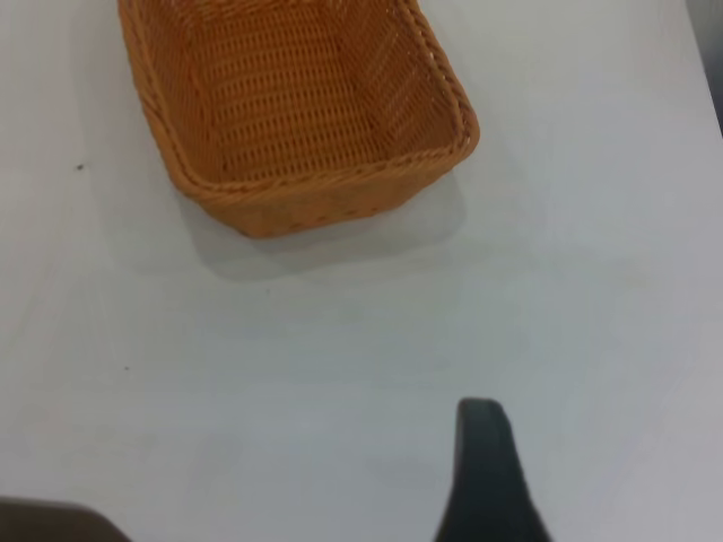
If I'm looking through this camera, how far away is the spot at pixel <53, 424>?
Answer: Roughly 42.0 centimetres.
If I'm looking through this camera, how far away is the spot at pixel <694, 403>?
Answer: Roughly 45.7 centimetres.
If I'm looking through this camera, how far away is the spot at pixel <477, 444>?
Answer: Roughly 10.6 centimetres.
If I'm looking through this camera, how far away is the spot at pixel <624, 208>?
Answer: Roughly 53.5 centimetres.
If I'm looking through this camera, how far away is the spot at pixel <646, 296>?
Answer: Roughly 49.6 centimetres.
